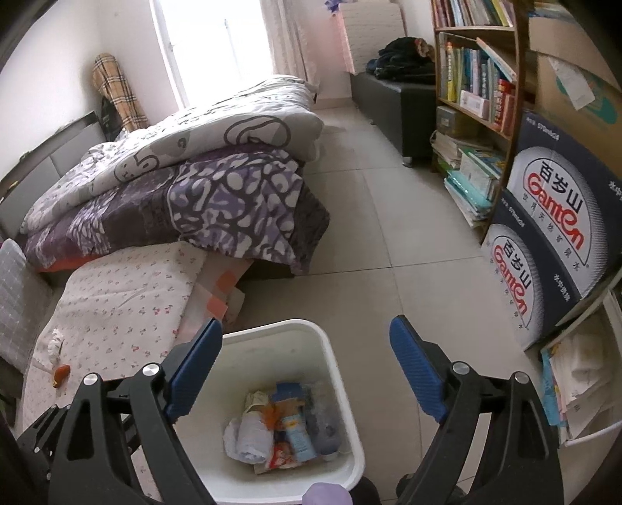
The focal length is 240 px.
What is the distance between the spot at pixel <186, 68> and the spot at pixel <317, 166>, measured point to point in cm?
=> 207.8
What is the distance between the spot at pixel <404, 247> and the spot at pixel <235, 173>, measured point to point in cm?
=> 52.2
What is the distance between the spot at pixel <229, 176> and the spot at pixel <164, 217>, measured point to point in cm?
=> 18.1
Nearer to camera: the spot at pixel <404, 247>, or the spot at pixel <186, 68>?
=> spot at pixel <404, 247>
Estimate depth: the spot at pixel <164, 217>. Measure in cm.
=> 45.6
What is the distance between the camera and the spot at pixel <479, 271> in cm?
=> 57.0
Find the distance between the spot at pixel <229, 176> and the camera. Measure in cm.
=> 42.2
